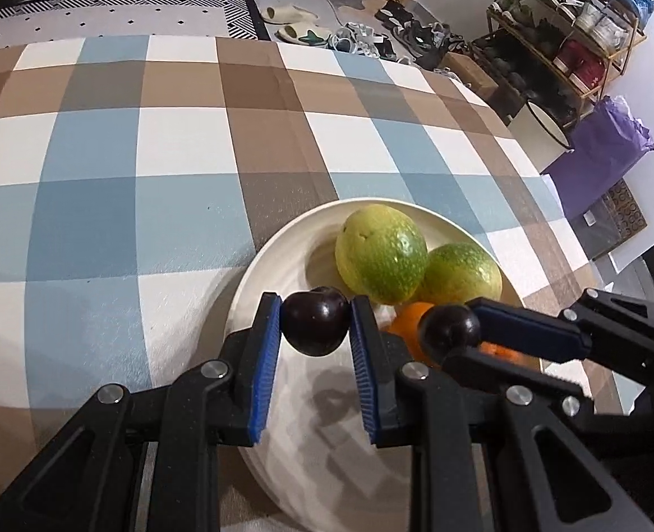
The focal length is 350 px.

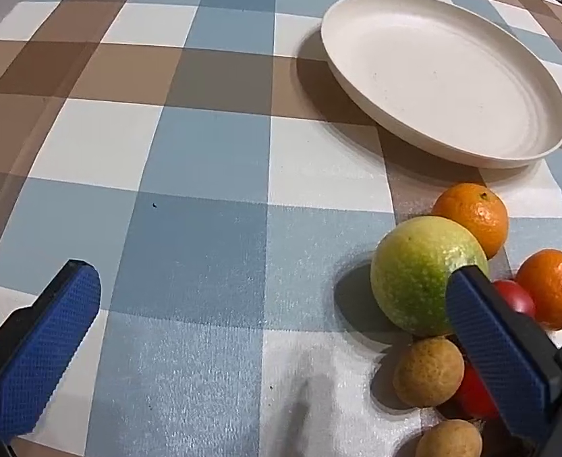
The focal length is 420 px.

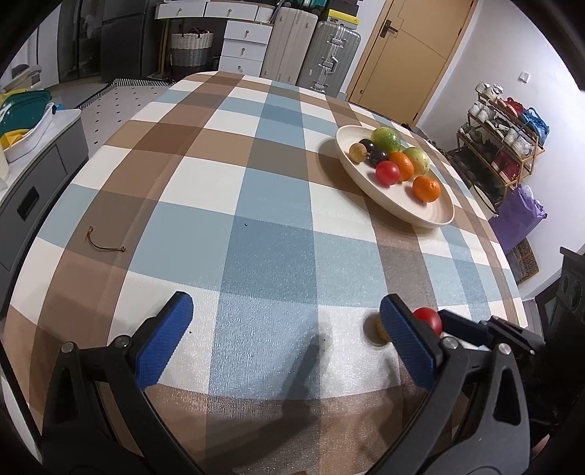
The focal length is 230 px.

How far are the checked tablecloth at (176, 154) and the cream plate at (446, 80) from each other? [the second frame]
About 22.4 cm apart.

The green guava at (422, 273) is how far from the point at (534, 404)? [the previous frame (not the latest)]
About 9.1 cm apart.

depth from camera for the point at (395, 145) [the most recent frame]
31.3 cm from the camera.

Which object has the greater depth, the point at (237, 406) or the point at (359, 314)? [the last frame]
My answer is the point at (359, 314).

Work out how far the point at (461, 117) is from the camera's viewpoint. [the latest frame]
Roughly 166.2 cm from the viewpoint.

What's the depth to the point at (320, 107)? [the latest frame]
Somewhere near 43.1 cm.

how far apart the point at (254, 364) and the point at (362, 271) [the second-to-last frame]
About 7.3 cm.

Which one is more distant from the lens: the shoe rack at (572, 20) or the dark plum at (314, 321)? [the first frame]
The shoe rack is farther.

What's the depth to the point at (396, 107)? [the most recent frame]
It's 224.3 cm away.

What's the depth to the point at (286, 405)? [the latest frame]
10.5 cm or so.

